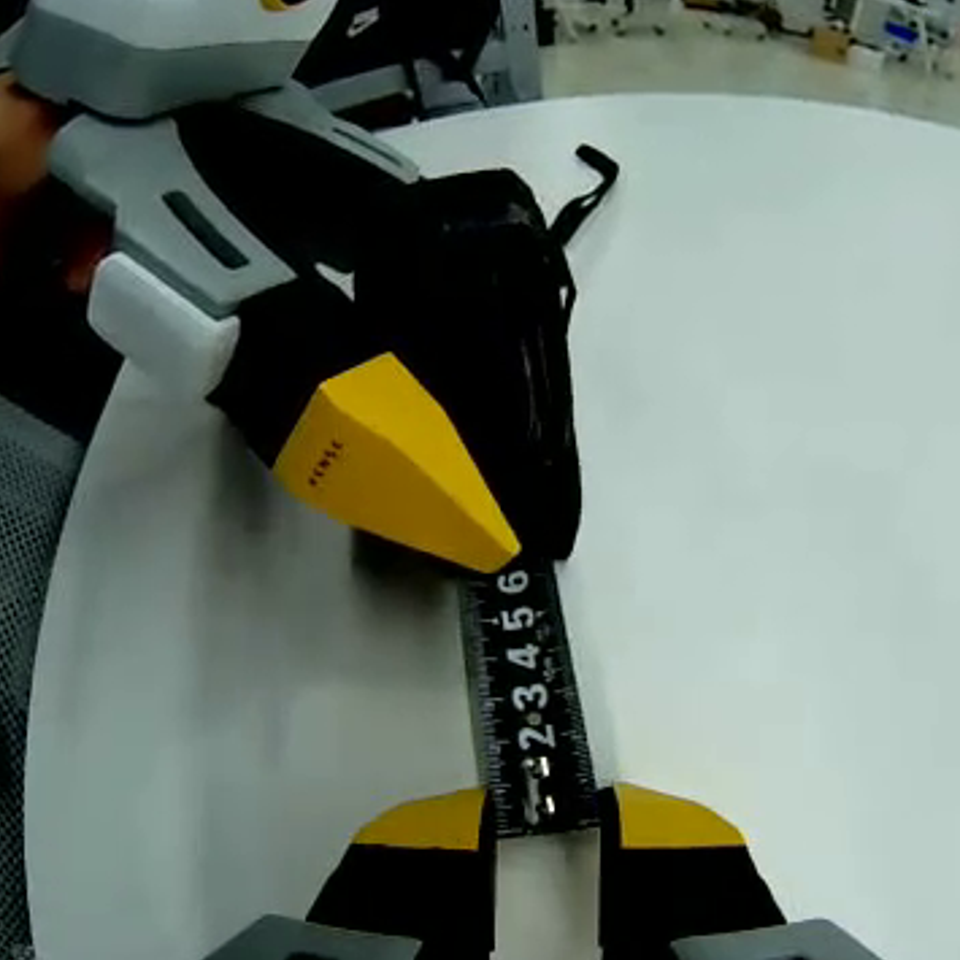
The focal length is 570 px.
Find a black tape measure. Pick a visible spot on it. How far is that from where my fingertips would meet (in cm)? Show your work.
Where the fingertips would meet: pixel (571, 762), depth ≈ 12.5 cm
Black tape measure: pixel (528, 720), depth ≈ 11.4 cm
Ahead = object depth − fingertip depth = 11.4 − 12.5 = -1.1 cm
Right of the fingertips ≈ -0.9 cm
Down from the fingertips ≈ -1.6 cm
Distance = √(ahead² + right² + down²) = √((-1.1)² + (-0.9)² + (-1.6)²) = 2.1 cm
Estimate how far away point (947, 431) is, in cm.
16.1
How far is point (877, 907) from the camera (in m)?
0.10
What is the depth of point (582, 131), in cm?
30.5
